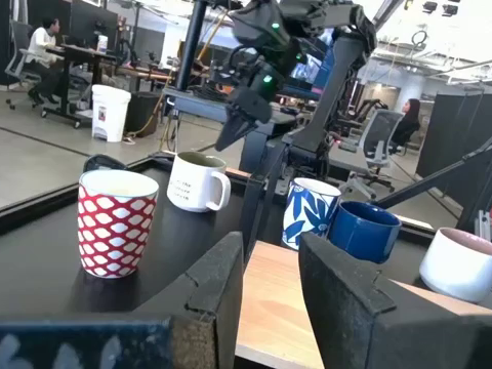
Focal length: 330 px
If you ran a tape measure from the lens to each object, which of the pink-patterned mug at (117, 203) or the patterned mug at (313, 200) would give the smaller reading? the pink-patterned mug
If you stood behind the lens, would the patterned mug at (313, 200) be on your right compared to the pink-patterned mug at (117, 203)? yes
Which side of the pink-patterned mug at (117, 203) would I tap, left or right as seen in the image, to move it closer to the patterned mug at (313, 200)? left
